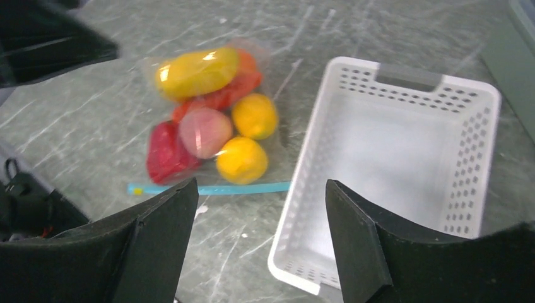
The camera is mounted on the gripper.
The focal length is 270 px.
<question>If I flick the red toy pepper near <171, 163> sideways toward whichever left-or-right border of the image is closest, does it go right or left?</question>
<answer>left</answer>
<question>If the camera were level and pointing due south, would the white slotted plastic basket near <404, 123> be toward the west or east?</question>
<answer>west</answer>
